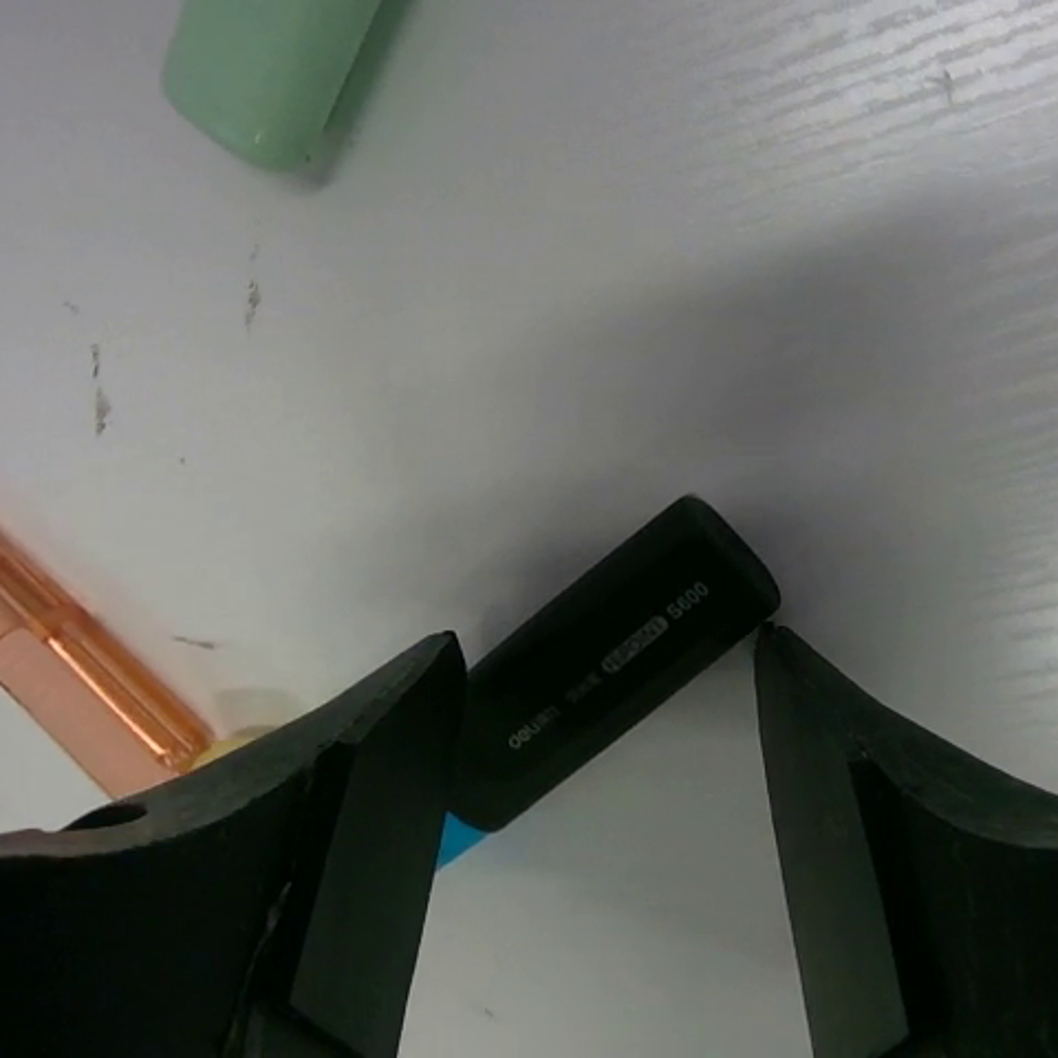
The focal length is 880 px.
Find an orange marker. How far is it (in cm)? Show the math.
Position in the image: (109, 710)
Edge pixels: (4, 687), (82, 609)
Size in pixels = sqrt((82 - 4)^2 + (687 - 609)^2) = 110 px
Real size: about 2.3 cm
Depth = focal length * real size / size in pixels = 880 * 2.3 / 110 = 18.4 cm
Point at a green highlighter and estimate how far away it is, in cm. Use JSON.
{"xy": [254, 67], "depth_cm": 12.5}
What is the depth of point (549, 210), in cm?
13.7
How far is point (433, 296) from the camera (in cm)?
14.6
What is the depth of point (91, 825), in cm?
7.1
